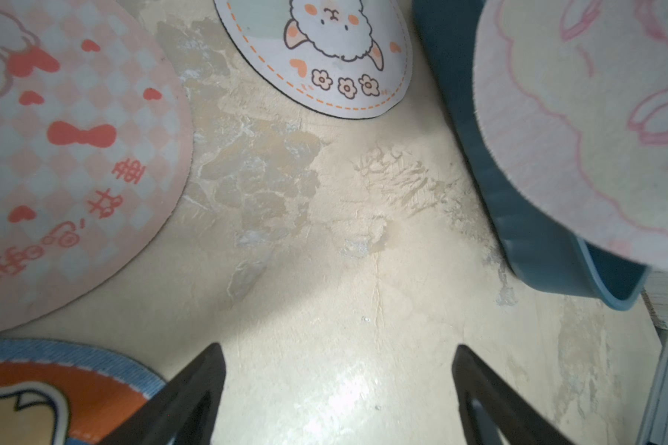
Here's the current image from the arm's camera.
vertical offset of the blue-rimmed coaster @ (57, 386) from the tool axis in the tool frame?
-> Down 1.6 centimetres.
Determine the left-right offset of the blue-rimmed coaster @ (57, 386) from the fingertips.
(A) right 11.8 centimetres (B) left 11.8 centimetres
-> (B)
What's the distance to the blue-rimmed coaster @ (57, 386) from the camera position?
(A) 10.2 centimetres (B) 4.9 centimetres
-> (A)
